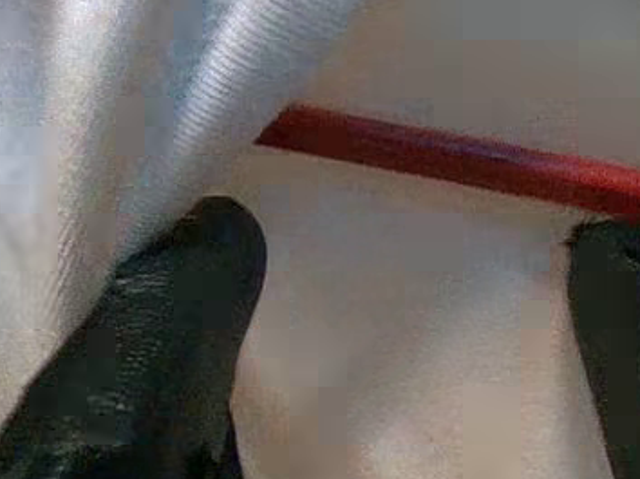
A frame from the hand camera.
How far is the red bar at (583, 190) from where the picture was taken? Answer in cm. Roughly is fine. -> Roughly 9 cm from the viewpoint.
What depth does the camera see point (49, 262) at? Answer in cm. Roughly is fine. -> I'd estimate 8 cm.
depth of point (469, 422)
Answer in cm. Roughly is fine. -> Somewhere near 12 cm.
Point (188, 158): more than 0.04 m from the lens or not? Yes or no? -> Yes
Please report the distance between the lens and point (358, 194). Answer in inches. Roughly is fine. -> Somewhere near 4 in.
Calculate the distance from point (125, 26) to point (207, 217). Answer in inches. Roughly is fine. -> Somewhere around 1 in.
